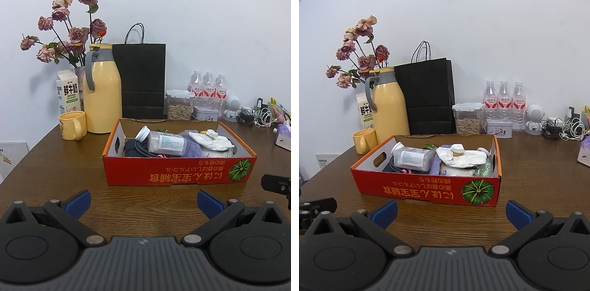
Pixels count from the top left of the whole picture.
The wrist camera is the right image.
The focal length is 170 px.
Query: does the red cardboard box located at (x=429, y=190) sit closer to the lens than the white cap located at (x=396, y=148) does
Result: yes
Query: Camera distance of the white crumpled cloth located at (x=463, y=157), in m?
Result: The depth is 0.350 m.
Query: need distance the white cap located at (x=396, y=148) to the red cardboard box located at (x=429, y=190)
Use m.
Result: 0.160 m or so.
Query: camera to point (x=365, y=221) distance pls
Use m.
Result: Somewhere near 0.073 m.
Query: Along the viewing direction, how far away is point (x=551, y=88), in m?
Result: I'd say 0.620 m.
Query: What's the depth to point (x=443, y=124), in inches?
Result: Looks like 27.1 in.
